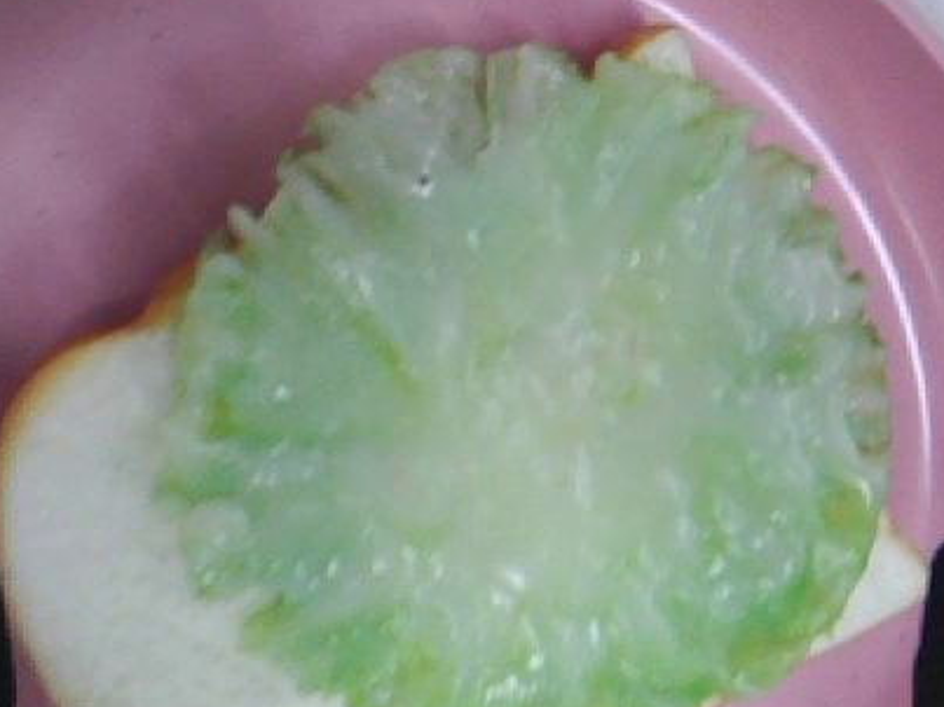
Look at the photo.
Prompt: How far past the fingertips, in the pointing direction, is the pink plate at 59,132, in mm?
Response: 75 mm

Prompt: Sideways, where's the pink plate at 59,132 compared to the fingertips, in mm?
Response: left by 60 mm

